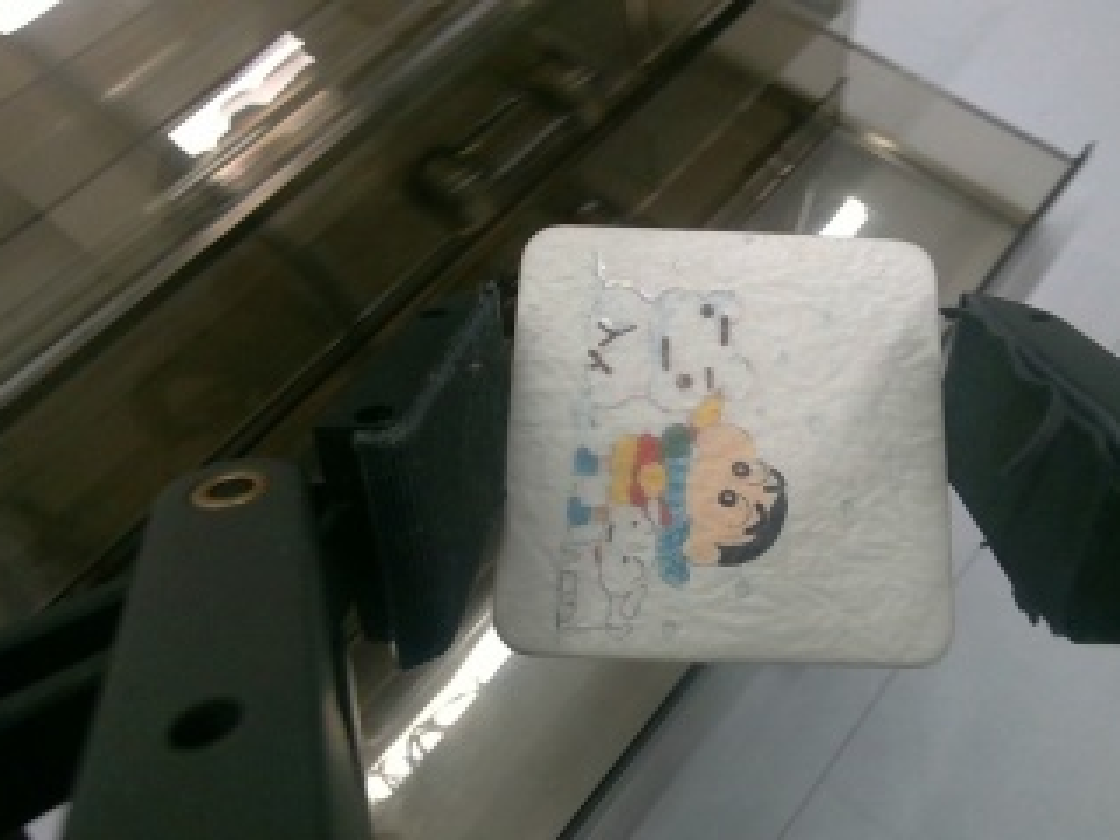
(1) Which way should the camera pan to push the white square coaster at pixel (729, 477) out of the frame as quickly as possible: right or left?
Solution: left
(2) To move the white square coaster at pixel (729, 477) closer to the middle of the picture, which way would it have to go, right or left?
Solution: left
